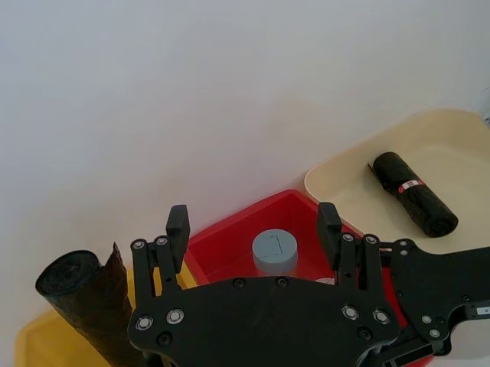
Q1. Say which is more distant from the camera: the garbage bag located at (413,193) or the cream tray located at (459,130).
A1. It would be the cream tray.

Q2. The garbage bag located at (413,193) — how wide is it in reality?
A2. About 4.4 centimeters across.

Q3. distance from the cream tray located at (459,130) to the garbage bag located at (413,193)?
A3. I'd say 20.2 centimeters.

